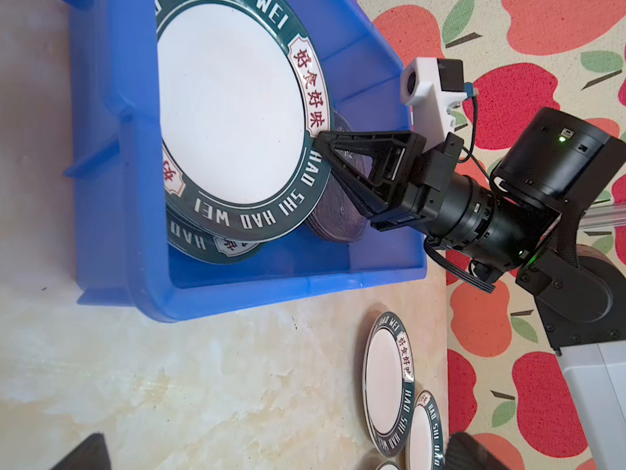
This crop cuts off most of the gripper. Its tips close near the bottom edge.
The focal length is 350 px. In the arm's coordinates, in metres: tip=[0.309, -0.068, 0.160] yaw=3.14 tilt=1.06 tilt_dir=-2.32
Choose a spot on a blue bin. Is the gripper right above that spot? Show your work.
Blue bin: pixel (129, 268)
Where the gripper would land: (59, 396)
Error right in the image ≈ -0.015 m (measured in the arm's xy plane; from this camera angle, the point appears right of the landing spot)
Error up in the image ≈ 0.053 m
Image right, in the arm's axes = (cos(yaw), sin(yaw)) = (cos(3.14), sin(3.14)) = (-1.000, 0.002)
Image up, in the arm's axes = (-sin(yaw), cos(yaw)) = (-0.002, -1.000)
Move = error right · image right + error up · image up = -0.015 · (-1.000, 0.002) + 0.053 · (-0.002, -1.000) = (0.015, -0.053) m
Target = tip + move = (0.309, -0.068) + (0.015, -0.053) = (0.324, -0.121) m
Distance to move = √(0.015² + (-0.053)²) = 0.055 m
Lined up (within 0.02 m)? 0.055 ≥ 0.02, so no
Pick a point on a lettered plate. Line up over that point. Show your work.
Lettered plate: pixel (243, 90)
Where the gripper would land: (59, 396)
Error right in the image ≈ 0.080 m
Error up in the image ≈ 0.197 m
Image right, in the arm's axes = (cos(yaw), sin(yaw)) = (cos(3.14), sin(3.14)) = (-1.000, 0.002)
Image up, in the arm's axes = (-sin(yaw), cos(yaw)) = (-0.002, -1.000)
Move = error right · image right + error up · image up = 0.080 · (-1.000, 0.002) + 0.197 · (-0.002, -1.000) = (-0.080, -0.197) m
Target = tip + move = (0.309, -0.068) + (-0.080, -0.197) = (0.229, -0.265) m
Distance to move = √((-0.080)² + (-0.197)²) = 0.213 m
Lined up to begin with (within 0.02 m)? 0.213 ≥ 0.02, so no
